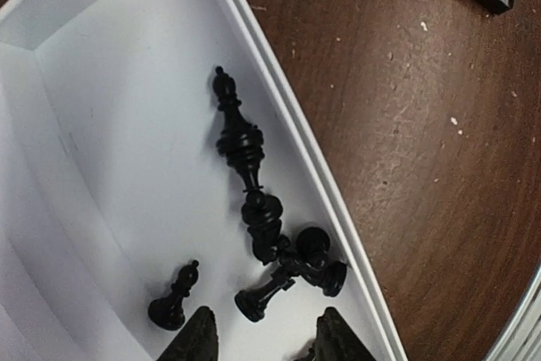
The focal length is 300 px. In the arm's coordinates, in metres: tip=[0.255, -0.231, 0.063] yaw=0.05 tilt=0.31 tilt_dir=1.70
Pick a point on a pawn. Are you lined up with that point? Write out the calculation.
Pawn: pixel (164, 311)
Where the gripper would land: (268, 269)
Gap right in the picture ~ -0.049 m
Gap up in the picture ~ -0.021 m
Picture right, in the arm's axes = (cos(yaw), sin(yaw)) = (cos(0.05), sin(0.05)) = (0.999, 0.050)
Picture up, in the arm's axes = (-sin(yaw), cos(yaw)) = (-0.050, 0.999)
Move = gap right * picture right + gap up * picture up = -0.049 * (0.999, 0.050) + (-0.021) * (-0.050, 0.999) = (-0.048, -0.023) m
Target = tip + move = (0.255, -0.231) + (-0.048, -0.023) = (0.207, -0.254) m
Length of the move = sqrt((-0.048)**2 + (-0.023)**2) = 0.053 m
Lined up (within 0.02 m)? 0.053 >= 0.02, so no
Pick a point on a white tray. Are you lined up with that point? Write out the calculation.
White tray: pixel (104, 188)
Where the gripper would land: (268, 269)
Gap right in the picture ~ -0.080 m
Gap up in the picture ~ 0.037 m
Picture right, in the arm's axes = (cos(yaw), sin(yaw)) = (cos(0.05), sin(0.05)) = (0.999, 0.050)
Picture up, in the arm's axes = (-sin(yaw), cos(yaw)) = (-0.050, 0.999)
Move = gap right * picture right + gap up * picture up = -0.080 * (0.999, 0.050) + 0.037 * (-0.050, 0.999) = (-0.082, 0.033) m
Target = tip + move = (0.255, -0.231) + (-0.082, 0.033) = (0.173, -0.198) m
Length of the move = sqrt((-0.082)**2 + 0.033**2) = 0.088 m
Lined up (within 0.02 m)? 0.088 >= 0.02, so no
